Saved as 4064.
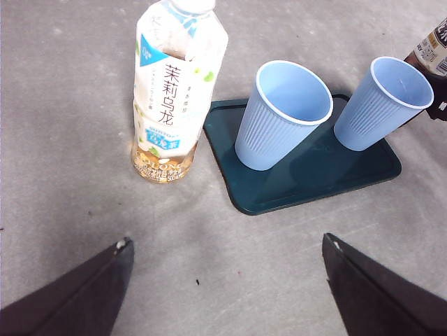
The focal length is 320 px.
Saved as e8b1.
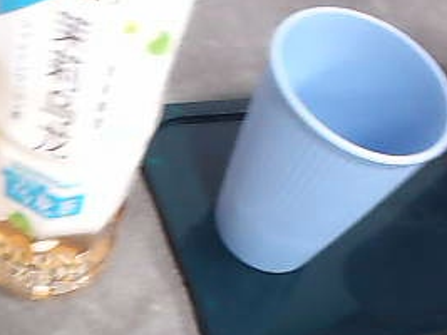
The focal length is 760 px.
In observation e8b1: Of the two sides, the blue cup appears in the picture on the right.
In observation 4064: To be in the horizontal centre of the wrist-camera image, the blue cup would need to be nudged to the left.
